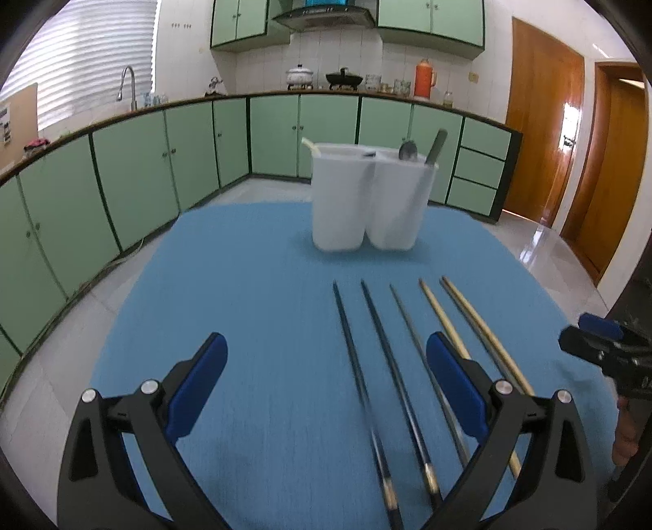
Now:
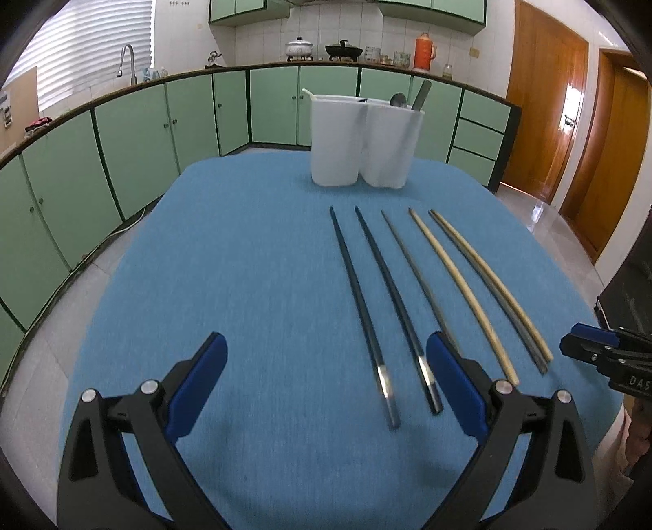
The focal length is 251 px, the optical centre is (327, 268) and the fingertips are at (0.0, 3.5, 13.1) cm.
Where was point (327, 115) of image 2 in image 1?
[332, 173]
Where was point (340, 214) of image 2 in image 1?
[344, 292]
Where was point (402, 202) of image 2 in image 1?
[412, 268]
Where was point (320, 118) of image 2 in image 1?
[324, 177]
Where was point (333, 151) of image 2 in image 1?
[337, 213]
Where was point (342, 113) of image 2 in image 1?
[348, 172]
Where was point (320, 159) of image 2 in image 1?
[322, 221]
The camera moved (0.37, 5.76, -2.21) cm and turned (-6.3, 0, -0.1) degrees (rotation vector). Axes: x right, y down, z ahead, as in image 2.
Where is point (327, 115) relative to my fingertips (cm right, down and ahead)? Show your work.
Same point in image 1: (332, 173)
Lens distortion: too large to triangulate
Estimated depth ≈ 26.6 cm
Right of the camera ≈ 0.0 cm
Down from the camera ≈ -18.7 cm
From the fingertips = (right, down, depth) − fingertips = (0.0, -18.7, 26.6) − (0.0, 3.5, 13.1) = (0.0, -22.2, 13.5) cm
Between the fingers? no
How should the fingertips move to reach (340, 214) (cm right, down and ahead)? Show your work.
Same point in image 1: (344, 292)
Lens distortion: small
Without the rotation = (344, 292) rotated by (6.3, 0, 0.1) degrees = (344, 264)
Disparity in y = 264 − 214 = 50 px
Pixels from centre = 264 − 268 = -4 px
Depth = (focal length × move down − pixels from centre × move ahead) ÷ disparity = (251 × 5.76 − (-4) × (-2.21)) ÷ 50 = (1445.76 − 8.84) ÷ 50 = 1436.92 ÷ 50 = 28.7 cm
Right of the camera = (x − centre x) × depth ÷ focal length = (340 − 327) × 28.7 ÷ 251 = 1.5 cm
Down from the camera = (y − centre y) × depth ÷ focal length = (214 − 268) × 28.7 ÷ 251 = -6.2 cm
From the fingertips = (right, down, depth) − fingertips = (1.5, -6.2, 28.7) − (0.0, 3.5, 13.1) = (1.5, -9.7, 15.6) cm
Between the fingers? no
